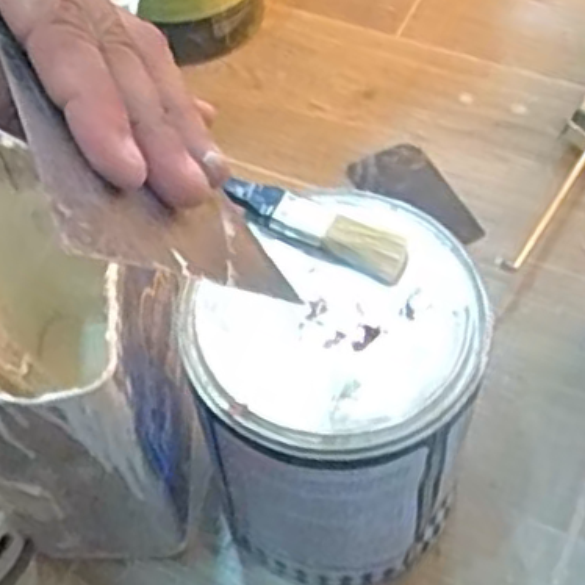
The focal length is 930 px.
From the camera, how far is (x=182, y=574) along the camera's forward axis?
24.60 inches

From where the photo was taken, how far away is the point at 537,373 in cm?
69.1

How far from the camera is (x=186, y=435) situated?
2.001ft

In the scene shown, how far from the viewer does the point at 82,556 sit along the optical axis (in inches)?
24.59

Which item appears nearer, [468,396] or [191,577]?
[468,396]

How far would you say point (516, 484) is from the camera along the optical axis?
0.652 m

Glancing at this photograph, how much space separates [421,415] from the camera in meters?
0.456

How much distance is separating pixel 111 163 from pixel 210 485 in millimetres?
424

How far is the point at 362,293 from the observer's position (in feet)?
1.634

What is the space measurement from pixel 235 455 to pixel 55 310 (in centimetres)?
24.2

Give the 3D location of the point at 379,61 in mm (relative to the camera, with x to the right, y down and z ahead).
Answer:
(83, -223, 888)

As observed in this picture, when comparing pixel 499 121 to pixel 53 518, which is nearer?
pixel 53 518

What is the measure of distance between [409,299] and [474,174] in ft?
1.132

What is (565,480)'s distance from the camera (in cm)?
65.0

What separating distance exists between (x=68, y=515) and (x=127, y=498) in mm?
45

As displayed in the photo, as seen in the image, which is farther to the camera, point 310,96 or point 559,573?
point 310,96

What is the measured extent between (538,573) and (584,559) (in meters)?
0.031

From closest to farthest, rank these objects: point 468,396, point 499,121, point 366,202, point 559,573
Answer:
point 468,396 → point 366,202 → point 559,573 → point 499,121

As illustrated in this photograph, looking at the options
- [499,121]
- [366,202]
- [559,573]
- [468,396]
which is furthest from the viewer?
[499,121]

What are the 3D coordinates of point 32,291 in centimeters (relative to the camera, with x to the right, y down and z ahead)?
(-18.3, -0.1, 64.8)

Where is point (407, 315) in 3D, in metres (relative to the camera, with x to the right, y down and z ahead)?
(0.059, 0.011, 0.489)

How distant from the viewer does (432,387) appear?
1.525 ft

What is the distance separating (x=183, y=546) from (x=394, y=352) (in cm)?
24.0
